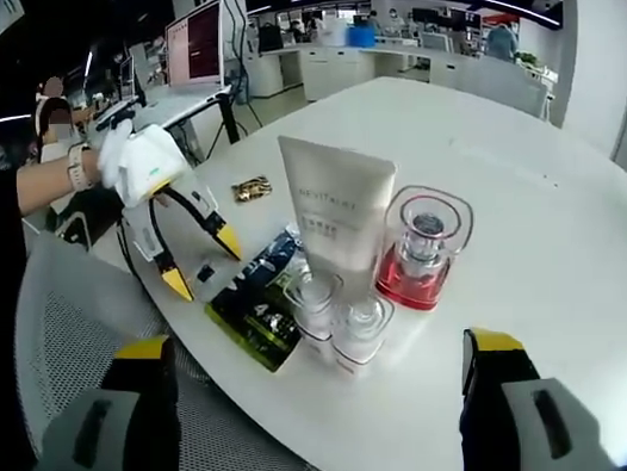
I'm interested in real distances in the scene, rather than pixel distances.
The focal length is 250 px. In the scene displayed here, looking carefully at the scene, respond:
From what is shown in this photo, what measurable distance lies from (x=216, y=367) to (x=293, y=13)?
466.7cm

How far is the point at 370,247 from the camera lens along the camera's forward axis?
0.122 meters

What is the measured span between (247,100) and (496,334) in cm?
380.6

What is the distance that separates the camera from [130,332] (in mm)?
237

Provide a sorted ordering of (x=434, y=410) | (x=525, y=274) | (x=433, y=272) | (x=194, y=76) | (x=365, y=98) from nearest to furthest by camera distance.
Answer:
(x=433, y=272)
(x=434, y=410)
(x=525, y=274)
(x=194, y=76)
(x=365, y=98)

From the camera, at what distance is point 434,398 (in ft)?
0.556

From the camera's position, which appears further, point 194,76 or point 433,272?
point 194,76

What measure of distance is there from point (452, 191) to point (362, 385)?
31.6cm

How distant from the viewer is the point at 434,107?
626mm

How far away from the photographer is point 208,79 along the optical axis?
479 millimetres

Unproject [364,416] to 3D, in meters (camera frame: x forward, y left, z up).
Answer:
(0.171, -0.042, -0.156)

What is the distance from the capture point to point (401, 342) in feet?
0.700

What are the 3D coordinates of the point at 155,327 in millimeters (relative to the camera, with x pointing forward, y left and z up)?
(250, 195, -115)

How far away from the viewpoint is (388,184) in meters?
0.098

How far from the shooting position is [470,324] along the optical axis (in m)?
0.210

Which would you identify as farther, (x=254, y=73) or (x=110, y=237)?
(x=254, y=73)

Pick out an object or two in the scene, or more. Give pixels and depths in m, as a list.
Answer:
- red-based bottle (418, 251): 0.103 m

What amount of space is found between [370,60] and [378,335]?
290.4 cm
